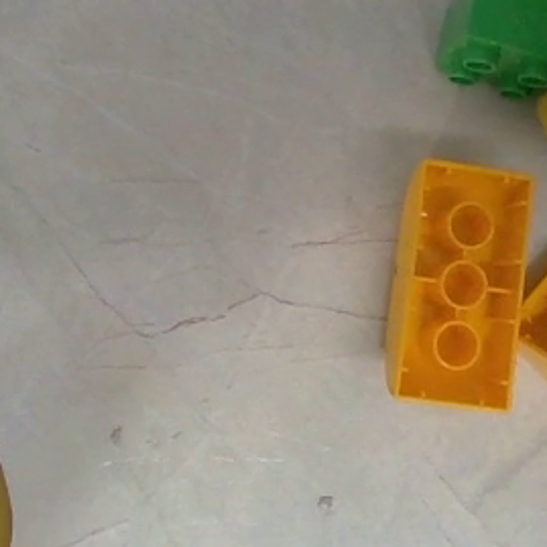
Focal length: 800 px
### Want the green brick near column 517, row 37 closer to the image centre? Push it from which side, left or right?
Right.

### To hold on to the green brick near column 517, row 37 for as long as possible while panning, which way should the camera go, left or right?
Right.

